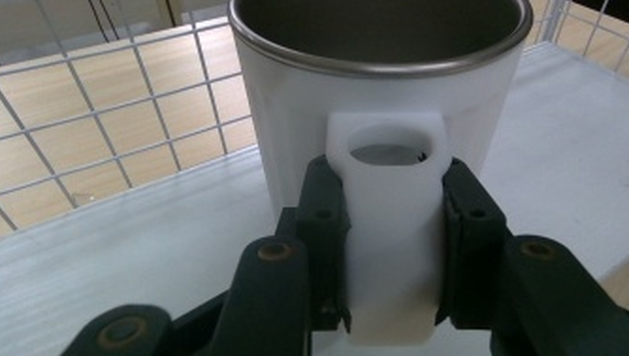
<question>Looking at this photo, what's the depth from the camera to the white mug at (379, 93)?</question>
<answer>0.094 meters</answer>
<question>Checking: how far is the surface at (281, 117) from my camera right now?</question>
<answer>0.118 meters</answer>
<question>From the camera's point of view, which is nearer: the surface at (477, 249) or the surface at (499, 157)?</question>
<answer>the surface at (477, 249)</answer>
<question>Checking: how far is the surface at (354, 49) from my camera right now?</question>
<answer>0.190 meters</answer>
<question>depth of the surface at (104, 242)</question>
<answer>0.189 meters</answer>
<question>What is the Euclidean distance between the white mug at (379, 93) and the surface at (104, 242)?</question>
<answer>0.151 meters</answer>
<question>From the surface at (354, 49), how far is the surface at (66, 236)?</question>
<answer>0.156 meters</answer>
